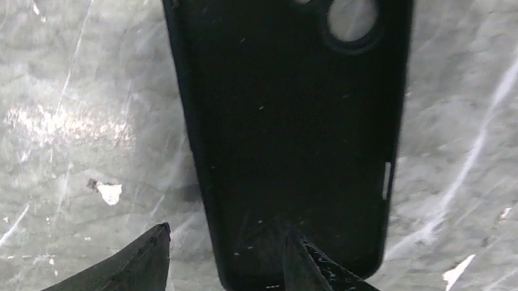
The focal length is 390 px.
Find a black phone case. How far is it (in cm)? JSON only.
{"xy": [293, 93], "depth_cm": 14.2}
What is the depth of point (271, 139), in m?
0.151
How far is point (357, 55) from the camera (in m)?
0.137
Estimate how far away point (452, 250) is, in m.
0.195
